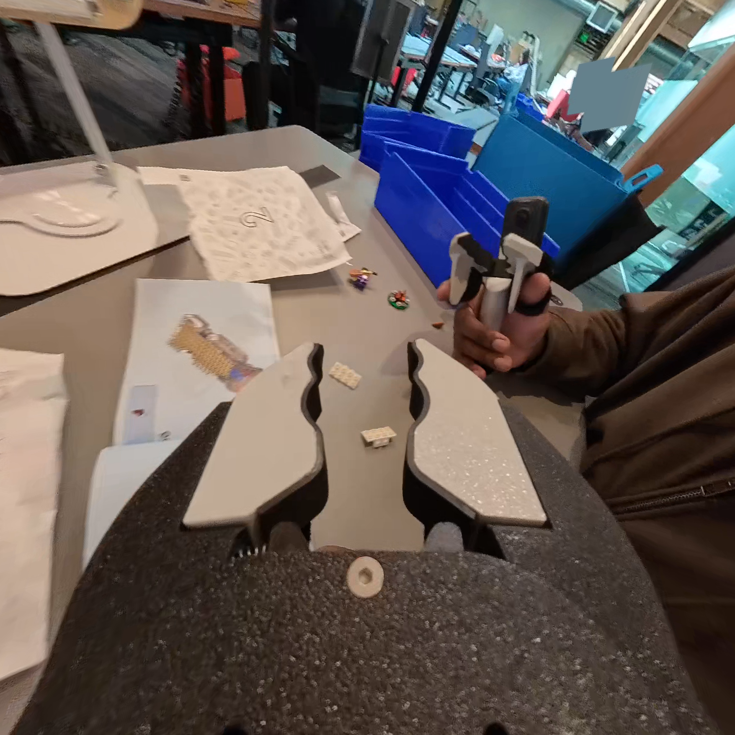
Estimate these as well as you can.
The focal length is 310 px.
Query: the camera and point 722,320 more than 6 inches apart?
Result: Yes
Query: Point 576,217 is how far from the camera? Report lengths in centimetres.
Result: 84.1
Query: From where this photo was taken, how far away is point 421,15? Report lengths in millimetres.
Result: 3920
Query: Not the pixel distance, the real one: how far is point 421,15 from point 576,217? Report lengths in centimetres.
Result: 510.6
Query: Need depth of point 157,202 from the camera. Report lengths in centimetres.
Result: 38.6
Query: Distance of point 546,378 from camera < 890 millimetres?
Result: Yes
